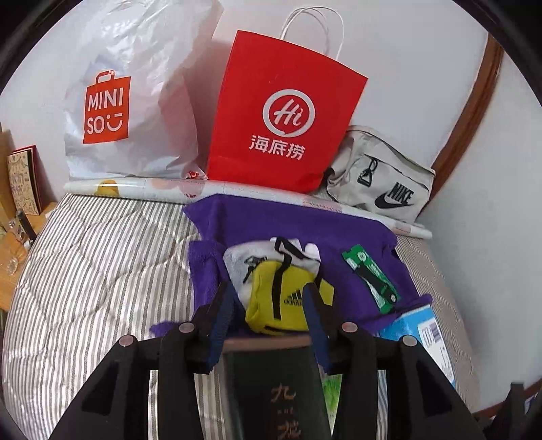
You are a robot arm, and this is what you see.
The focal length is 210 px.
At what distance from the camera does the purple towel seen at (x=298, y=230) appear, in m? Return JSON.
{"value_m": 0.332}
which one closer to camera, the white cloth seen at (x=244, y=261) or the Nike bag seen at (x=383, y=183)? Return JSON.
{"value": "white cloth"}
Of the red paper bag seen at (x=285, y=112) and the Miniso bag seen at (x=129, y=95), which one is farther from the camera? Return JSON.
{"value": "red paper bag"}
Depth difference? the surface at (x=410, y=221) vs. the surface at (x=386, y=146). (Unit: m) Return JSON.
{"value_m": 0.097}
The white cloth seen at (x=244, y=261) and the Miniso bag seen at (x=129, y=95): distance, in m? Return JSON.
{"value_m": 0.256}
